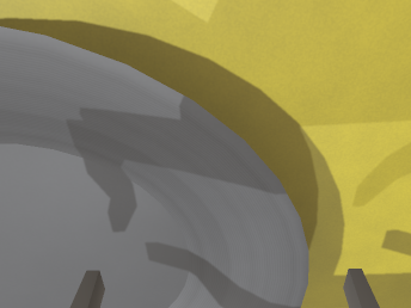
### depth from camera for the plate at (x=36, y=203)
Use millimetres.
Roughly 134 millimetres.

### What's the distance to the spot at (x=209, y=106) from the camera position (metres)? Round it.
Roughly 0.12 metres.

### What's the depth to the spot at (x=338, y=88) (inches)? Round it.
Roughly 4 inches.

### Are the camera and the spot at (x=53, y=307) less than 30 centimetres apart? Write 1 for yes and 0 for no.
1

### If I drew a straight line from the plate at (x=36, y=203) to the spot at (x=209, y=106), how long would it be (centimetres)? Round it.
Roughly 7 centimetres.

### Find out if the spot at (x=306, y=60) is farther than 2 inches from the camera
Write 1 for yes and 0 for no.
1

